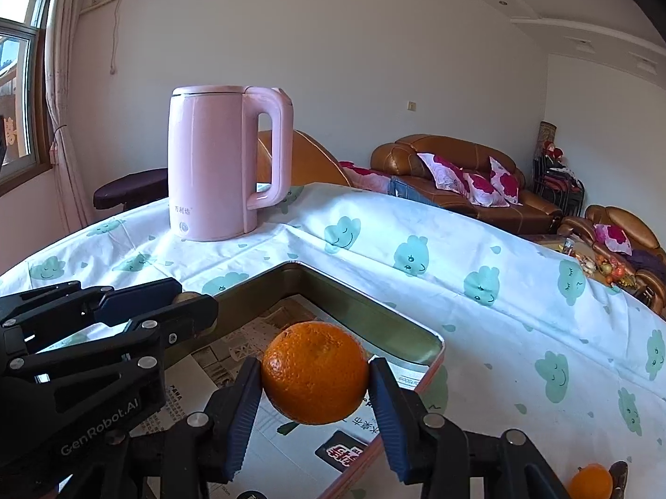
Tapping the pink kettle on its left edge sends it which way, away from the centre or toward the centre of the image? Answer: toward the centre
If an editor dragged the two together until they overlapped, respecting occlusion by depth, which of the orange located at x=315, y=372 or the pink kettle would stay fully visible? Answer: the orange
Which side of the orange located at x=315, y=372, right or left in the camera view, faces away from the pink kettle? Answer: right
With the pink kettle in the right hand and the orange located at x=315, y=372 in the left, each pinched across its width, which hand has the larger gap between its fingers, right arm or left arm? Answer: right arm
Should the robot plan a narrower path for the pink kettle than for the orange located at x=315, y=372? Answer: no
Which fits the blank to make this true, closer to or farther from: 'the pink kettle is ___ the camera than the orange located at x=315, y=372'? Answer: farther from
